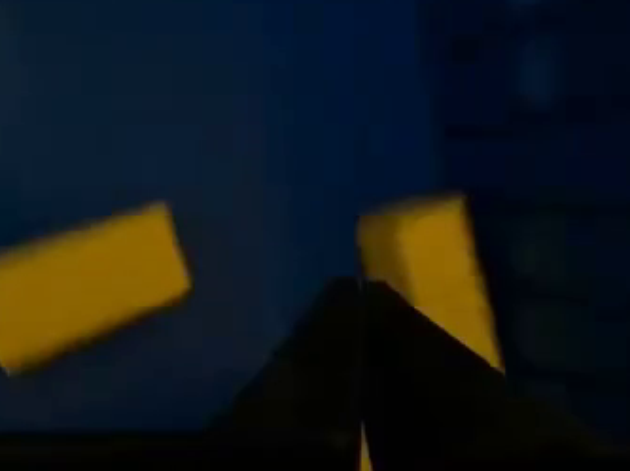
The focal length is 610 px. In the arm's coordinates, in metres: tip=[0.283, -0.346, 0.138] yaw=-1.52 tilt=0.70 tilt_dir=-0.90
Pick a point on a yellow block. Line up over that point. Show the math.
Yellow block: pixel (72, 284)
Going straight down, the gripper lands at: (154, 260)
Offset right in the image: about -0.024 m
Offset up in the image: about -0.006 m
Image right, in the arm's axes = (cos(yaw), sin(yaw)) = (cos(-1.52), sin(-1.52)) = (0.051, -0.999)
Image up, in the arm's axes = (-sin(yaw), cos(yaw)) = (0.999, 0.051)
Move = offset right * image right + offset up * image up = -0.024 * (0.051, -0.999) + (-0.006) * (0.999, 0.051) = (-0.007, 0.024) m
Target = tip + move = (0.283, -0.346) + (-0.007, 0.024) = (0.276, -0.322) m
Length of the move = sqrt((-0.007)^2 + 0.024^2) = 0.025 m
Lined up to begin with (within 0.02 m)? 0.025 >= 0.02, so no
